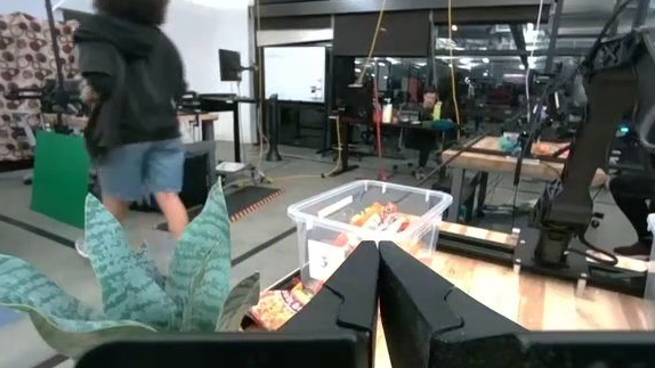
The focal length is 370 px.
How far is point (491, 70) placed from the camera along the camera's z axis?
4.369 metres

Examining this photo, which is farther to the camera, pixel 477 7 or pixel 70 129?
pixel 477 7

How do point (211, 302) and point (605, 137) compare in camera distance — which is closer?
point (211, 302)

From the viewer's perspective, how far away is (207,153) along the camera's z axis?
4.109 meters

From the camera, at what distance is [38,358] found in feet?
5.698

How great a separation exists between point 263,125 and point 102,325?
17.781 ft

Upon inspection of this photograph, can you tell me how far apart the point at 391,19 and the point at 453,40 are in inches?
31.52

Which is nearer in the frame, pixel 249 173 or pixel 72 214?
pixel 72 214

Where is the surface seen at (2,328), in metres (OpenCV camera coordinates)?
(-1.663, 0.744, 1.927)

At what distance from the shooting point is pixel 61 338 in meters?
0.198

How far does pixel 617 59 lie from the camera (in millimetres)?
457

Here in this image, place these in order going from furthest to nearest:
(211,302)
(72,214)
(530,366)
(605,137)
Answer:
(72,214), (605,137), (211,302), (530,366)

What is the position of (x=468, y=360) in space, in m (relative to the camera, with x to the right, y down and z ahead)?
(0.018, 0.023, 0.046)

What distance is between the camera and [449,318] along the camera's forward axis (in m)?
0.060

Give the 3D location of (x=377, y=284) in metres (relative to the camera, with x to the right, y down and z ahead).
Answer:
(0.010, 0.021, 0.077)

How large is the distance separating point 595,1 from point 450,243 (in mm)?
4542

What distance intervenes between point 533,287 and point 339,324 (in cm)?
72.0

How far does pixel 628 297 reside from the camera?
62.3 cm

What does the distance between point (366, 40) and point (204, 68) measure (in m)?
2.244

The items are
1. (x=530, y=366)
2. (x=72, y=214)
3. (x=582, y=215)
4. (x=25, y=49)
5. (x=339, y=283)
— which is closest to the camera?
(x=530, y=366)

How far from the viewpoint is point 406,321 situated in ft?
0.238

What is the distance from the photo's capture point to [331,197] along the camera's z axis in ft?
2.171

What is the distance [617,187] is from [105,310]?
245.4 centimetres
